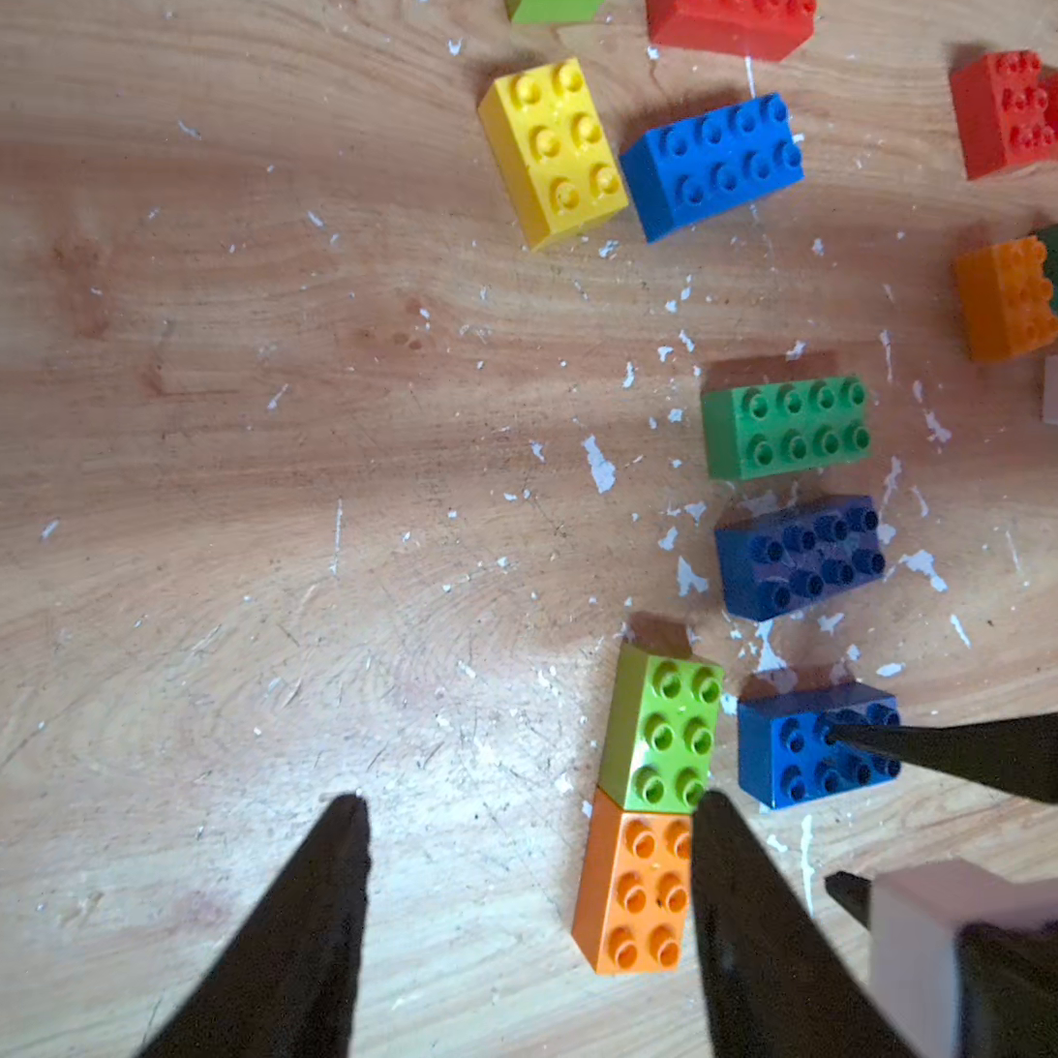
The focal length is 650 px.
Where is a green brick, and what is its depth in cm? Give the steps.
Position in the image: (664, 709)
Edges: (608, 724), (714, 742)
Span in pixels = √((714 - 608)² + (742 - 724)²) = 108 px
Actual span ≈ 3.7 cm
Distance = focal length × actual span / span in pixels = 650 × 3.7 / 108 = 22.3 cm
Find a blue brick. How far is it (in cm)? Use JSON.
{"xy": [709, 165], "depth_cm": 23.3}
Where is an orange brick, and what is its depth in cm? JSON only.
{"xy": [638, 858], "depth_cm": 21.7}
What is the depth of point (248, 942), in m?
0.068
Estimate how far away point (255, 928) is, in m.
0.070
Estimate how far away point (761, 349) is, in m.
0.266
